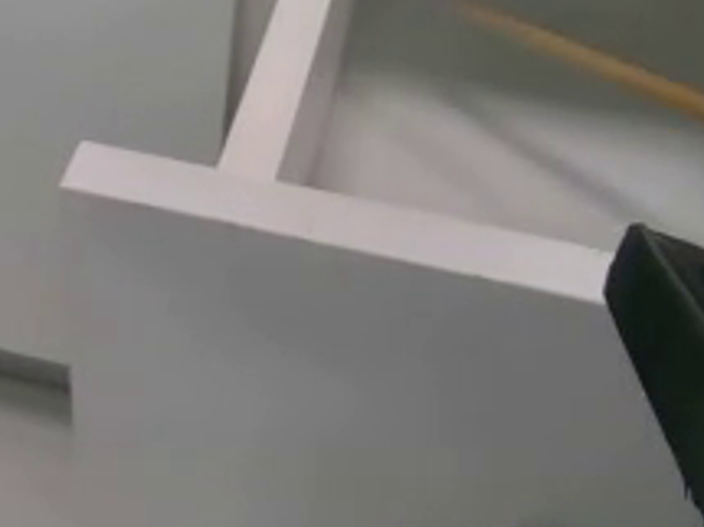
Check if the spot at (135, 355) is closer to camera than the spot at (456, 198). Write 1 for yes and 0 for no. Answer: 1
Estimate the camera's range to the spot at (381, 482). Answer: 30.6 centimeters
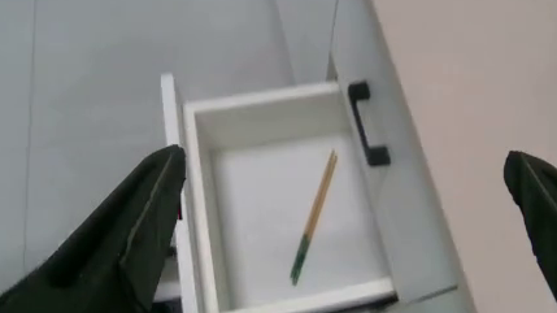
Check if the spot at (483, 291) is closer to camera than the spot at (226, 255). Write 1 for yes and 0 for no. Answer: 1
Estimate the camera's range to the spot at (146, 109). Answer: 122.4 centimeters
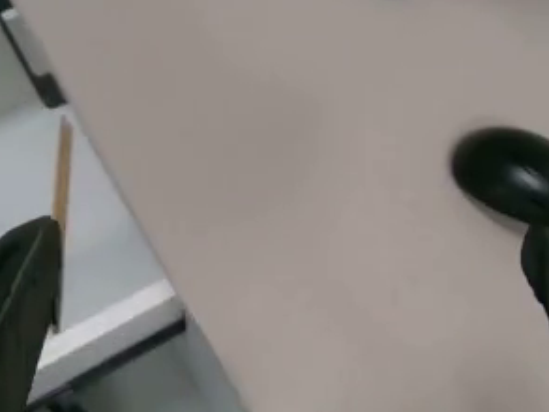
Check if the spot at (68, 180) is closer to camera than the spot at (493, 266). Write 1 for yes and 0 for no. Answer: 0
Estimate the camera's range to the spot at (504, 341). Answer: 25.2 centimeters
